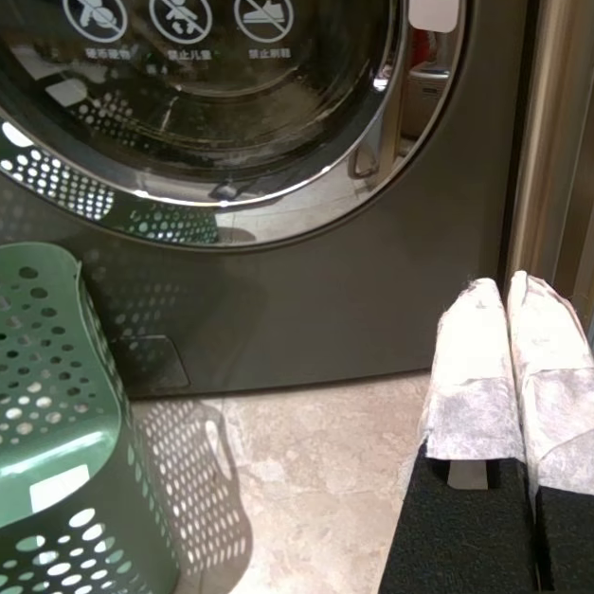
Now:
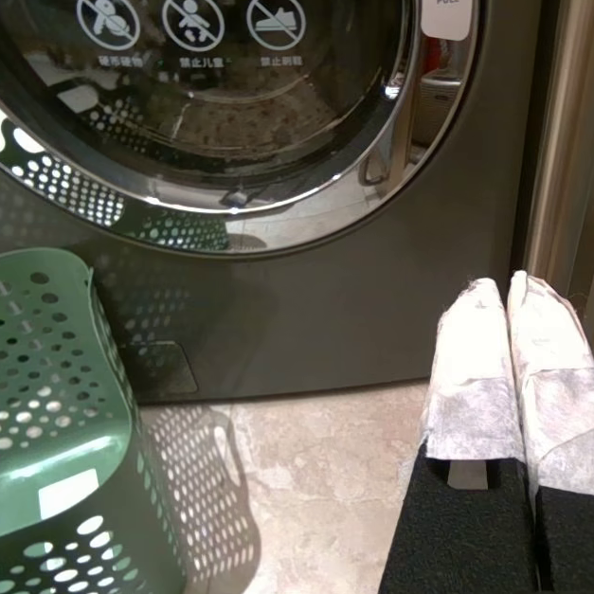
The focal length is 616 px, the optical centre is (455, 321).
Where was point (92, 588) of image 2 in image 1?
[85, 582]
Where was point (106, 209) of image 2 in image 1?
[96, 203]
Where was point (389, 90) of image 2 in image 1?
[378, 82]
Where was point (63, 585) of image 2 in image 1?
[57, 578]
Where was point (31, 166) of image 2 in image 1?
[20, 160]
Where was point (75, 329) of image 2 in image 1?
[64, 324]
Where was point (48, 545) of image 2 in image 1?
[40, 538]
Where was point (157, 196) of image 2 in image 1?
[146, 190]
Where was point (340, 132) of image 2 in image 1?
[329, 124]
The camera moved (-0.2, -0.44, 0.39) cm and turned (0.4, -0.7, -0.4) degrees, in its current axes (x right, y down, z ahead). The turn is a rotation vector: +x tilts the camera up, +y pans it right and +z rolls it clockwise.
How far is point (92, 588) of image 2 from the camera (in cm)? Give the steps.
Match in image 1: (85, 582)
Lens distortion: small
Corrected for the turn = (85, 582) rotated by (-0.4, 0.7, 0.4) degrees = (92, 583)
Parallax in y = 583 - 588 = -5 px, too small to triangulate
Depth ≈ 55.8 cm
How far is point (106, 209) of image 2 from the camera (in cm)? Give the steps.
Match in image 1: (96, 203)
Lens distortion: small
Corrected for the turn = (96, 203) rotated by (-0.4, 0.7, 0.4) degrees = (107, 206)
Parallax in y = 206 - 209 = -3 px, too small to triangulate
Depth ≈ 64.9 cm
